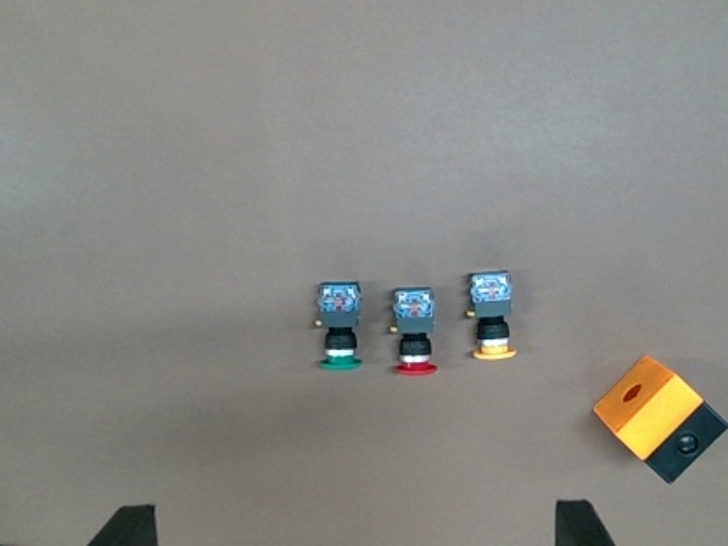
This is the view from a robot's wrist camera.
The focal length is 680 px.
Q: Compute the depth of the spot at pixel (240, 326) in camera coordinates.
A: About 646 mm.
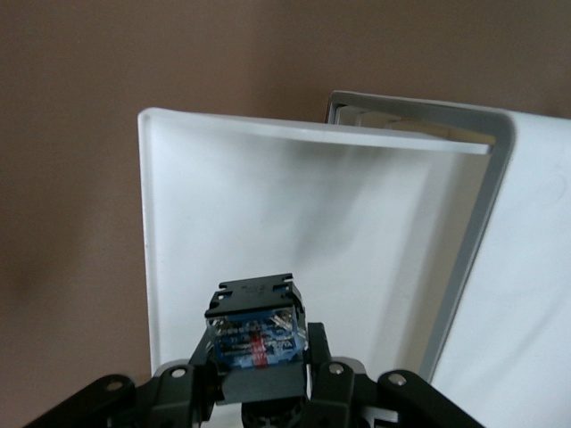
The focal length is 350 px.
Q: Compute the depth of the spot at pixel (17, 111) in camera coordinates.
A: About 365 mm.
